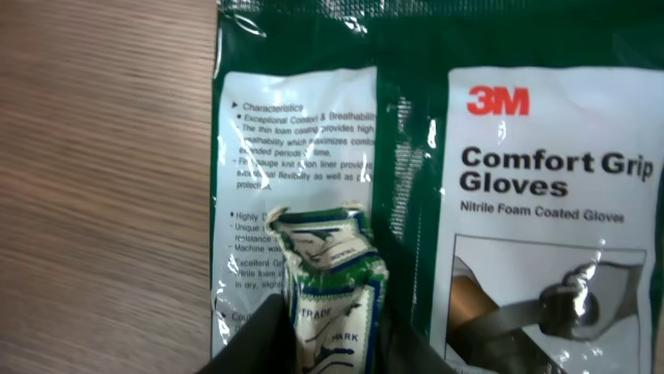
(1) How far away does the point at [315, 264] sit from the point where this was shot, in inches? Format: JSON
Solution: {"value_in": 3.3}
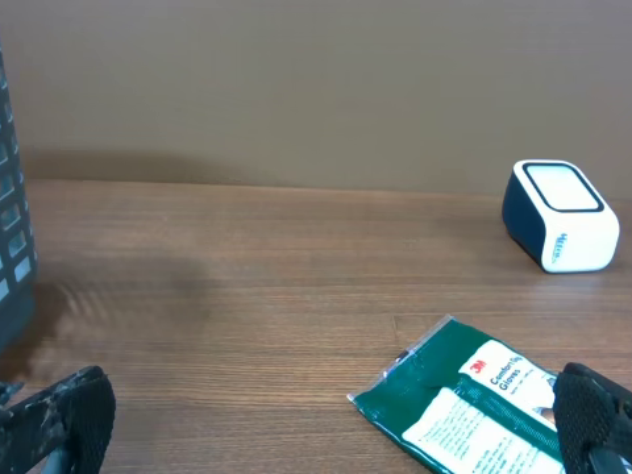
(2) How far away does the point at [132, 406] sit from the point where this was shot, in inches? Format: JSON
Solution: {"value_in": 11.6}
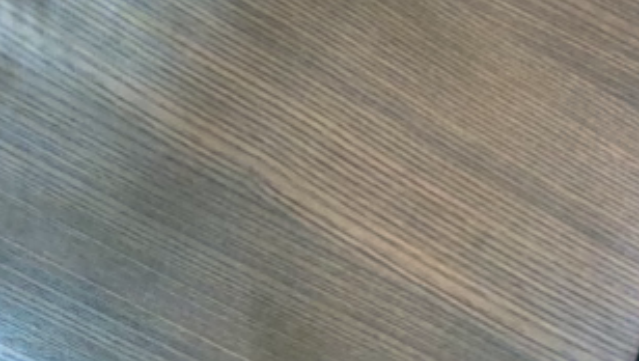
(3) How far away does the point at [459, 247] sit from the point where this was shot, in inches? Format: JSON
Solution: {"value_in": 10.2}
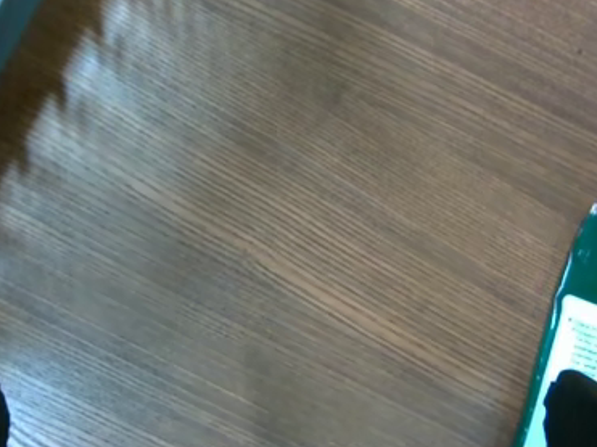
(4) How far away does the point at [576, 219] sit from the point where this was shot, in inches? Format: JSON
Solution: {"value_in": 10.3}
